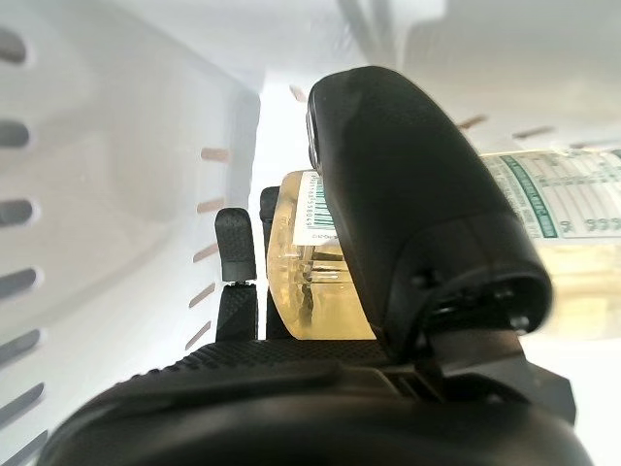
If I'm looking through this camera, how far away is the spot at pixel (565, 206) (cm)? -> 7.6 centimetres
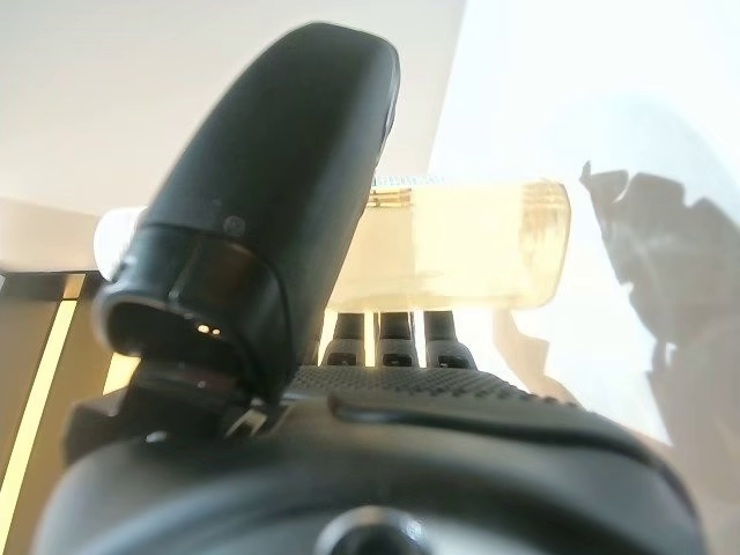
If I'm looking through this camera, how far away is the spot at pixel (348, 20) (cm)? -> 27.4 centimetres
